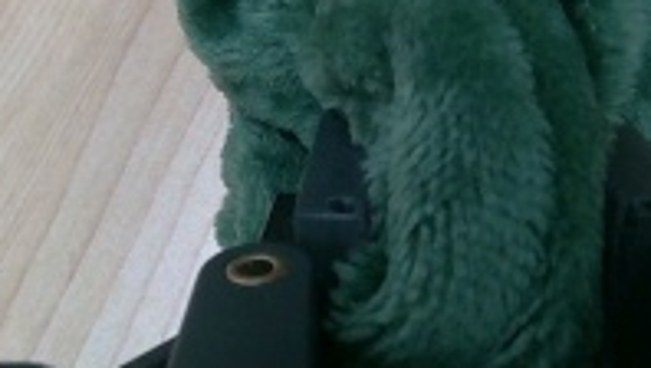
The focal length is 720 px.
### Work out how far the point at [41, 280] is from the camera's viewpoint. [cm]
approximately 18.9 centimetres

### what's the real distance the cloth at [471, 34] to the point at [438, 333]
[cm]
approximately 2.9 centimetres

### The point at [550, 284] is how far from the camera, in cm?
approximately 7.0 centimetres

